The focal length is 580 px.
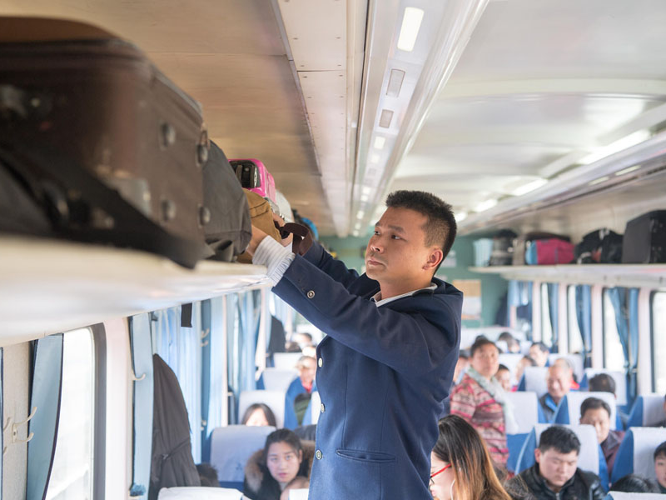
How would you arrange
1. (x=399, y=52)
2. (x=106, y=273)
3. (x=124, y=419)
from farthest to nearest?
(x=124, y=419) > (x=399, y=52) > (x=106, y=273)

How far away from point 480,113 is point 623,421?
5237 millimetres

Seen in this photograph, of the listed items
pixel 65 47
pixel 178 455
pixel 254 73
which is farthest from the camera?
pixel 178 455

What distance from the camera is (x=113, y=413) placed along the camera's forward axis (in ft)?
10.9

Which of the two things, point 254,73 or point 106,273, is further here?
point 254,73

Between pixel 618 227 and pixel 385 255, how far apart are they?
6.51m

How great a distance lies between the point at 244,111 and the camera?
2.91m

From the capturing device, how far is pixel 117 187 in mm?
679

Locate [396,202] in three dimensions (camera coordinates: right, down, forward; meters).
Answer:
(0.25, -0.19, 2.32)

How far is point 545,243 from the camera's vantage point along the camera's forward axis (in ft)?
29.3

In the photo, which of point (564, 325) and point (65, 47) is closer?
point (65, 47)

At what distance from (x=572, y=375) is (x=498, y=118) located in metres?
5.42

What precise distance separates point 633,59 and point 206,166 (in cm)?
280

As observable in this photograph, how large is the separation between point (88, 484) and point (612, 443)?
193 inches

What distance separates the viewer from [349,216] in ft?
27.1

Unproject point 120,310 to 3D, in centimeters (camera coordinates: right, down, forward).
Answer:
(-38, 11, 105)

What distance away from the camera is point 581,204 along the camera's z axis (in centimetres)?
686

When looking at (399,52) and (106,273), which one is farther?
(399,52)

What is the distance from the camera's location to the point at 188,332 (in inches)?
210

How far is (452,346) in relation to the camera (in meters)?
2.02

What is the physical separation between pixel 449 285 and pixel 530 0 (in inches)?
47.9

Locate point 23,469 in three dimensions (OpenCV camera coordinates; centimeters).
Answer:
(-131, 93, 249)

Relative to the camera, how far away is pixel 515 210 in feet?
23.1
